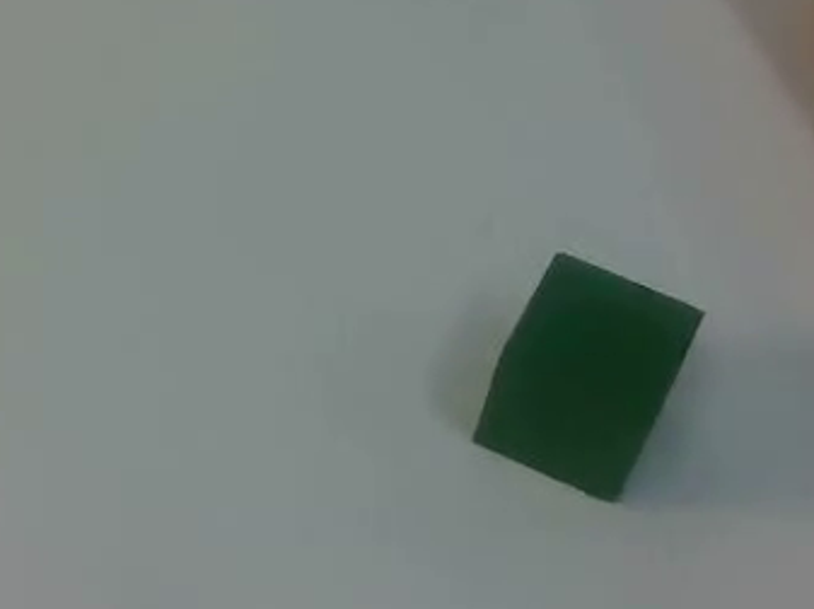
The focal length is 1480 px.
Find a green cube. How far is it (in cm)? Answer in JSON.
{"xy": [600, 344], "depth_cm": 44.9}
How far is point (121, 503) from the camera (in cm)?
46.3
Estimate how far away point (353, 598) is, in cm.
44.8
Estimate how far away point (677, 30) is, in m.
0.61
